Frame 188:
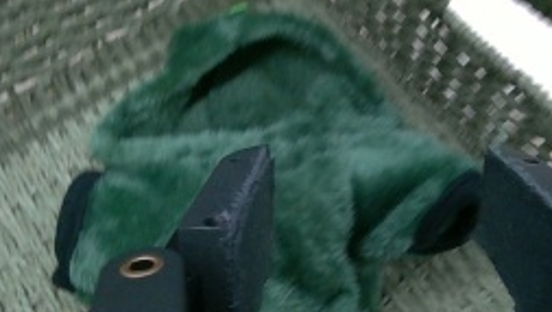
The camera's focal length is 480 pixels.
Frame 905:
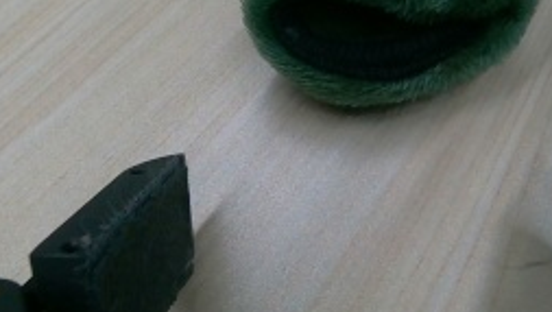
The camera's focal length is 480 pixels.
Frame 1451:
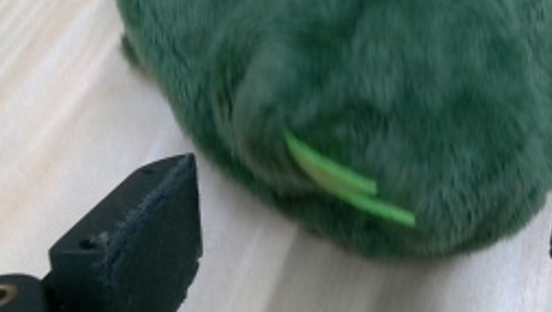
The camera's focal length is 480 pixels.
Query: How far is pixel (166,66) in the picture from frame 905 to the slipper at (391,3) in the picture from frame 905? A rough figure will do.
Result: 63mm
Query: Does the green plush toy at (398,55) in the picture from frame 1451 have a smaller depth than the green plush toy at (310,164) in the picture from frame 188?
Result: yep
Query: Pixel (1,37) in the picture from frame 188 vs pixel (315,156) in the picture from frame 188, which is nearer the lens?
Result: pixel (315,156) in the picture from frame 188
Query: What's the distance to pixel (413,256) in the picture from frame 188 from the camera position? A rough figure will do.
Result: 206mm
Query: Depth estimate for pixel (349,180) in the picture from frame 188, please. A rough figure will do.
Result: 160mm
